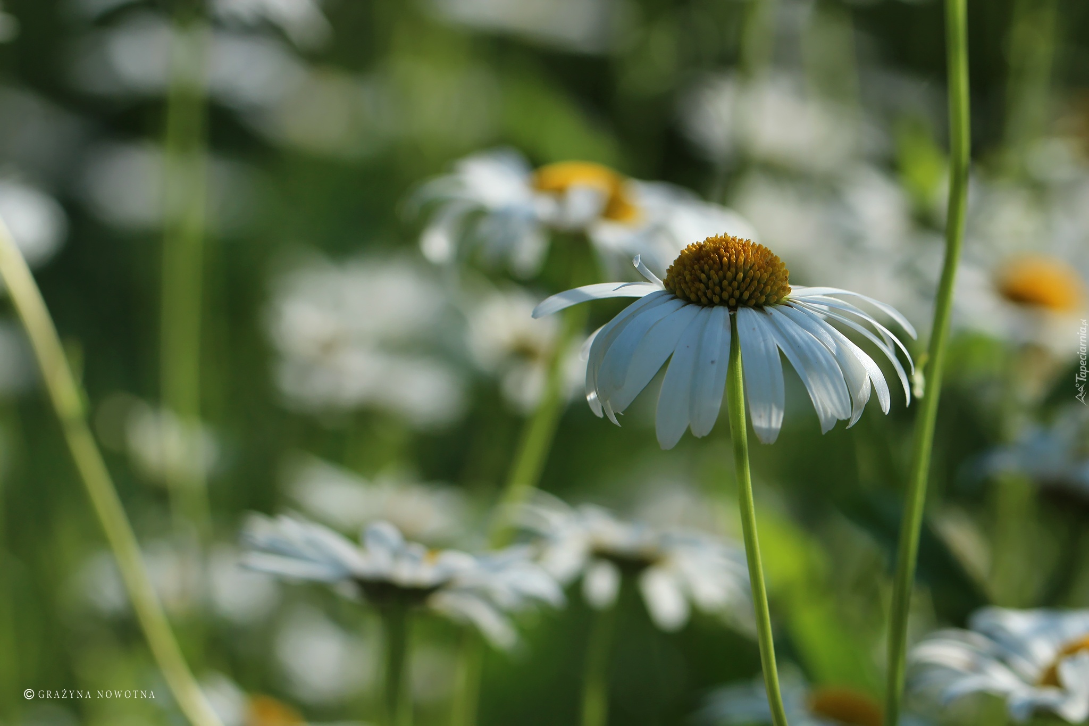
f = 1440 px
- How far does the camera sit from the white petal at [678, 384] in cm? Round it.
- 18 centimetres
- Of the daisy stem at [538, 431] and the dense yellow disc florets at [729, 273], which is a longer way from the camera?
- the daisy stem
- Distance of point [1063, 416] from camera < 20 centimetres?
- no
- What's the depth to the white daisy flower at [704, 341] in cm? Round it.
- 19 centimetres
- Point [673, 327] — depth in cm? Round it.
- 19 centimetres
- Distance of point [1055, 300] from the lens in cm? Round it.
- 37 centimetres
- What's the distance to point [517, 375] from the camera position in cm? Round it.
- 40 centimetres
- distance from point [517, 375] to the white daisy flower at [704, 341] in cm? Round it.
- 22 centimetres
